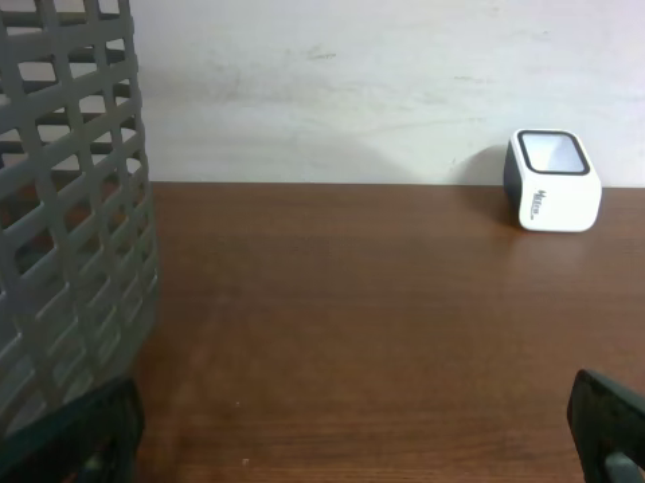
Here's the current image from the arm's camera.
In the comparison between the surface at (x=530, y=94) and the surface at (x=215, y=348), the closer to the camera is the surface at (x=215, y=348).
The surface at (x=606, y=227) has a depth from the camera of 19.5 in.
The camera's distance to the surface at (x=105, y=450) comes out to 3.4 in.
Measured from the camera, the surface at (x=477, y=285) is 16.0 in away.
